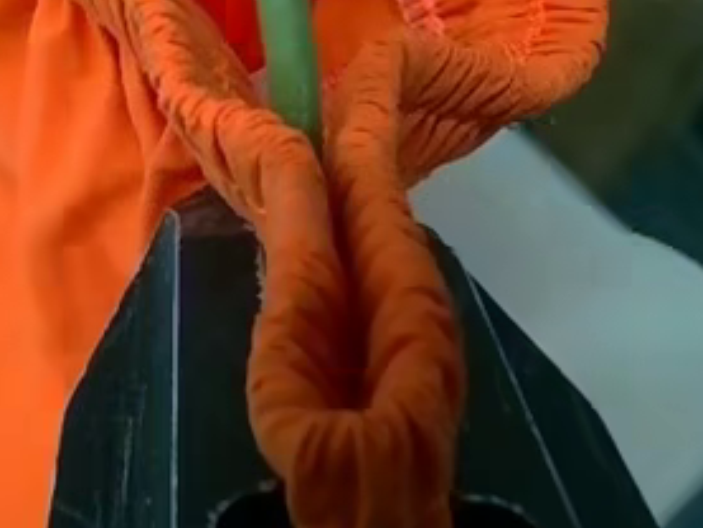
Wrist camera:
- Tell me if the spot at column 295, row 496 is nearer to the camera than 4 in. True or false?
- True.
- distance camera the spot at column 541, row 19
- Roughly 123 mm.
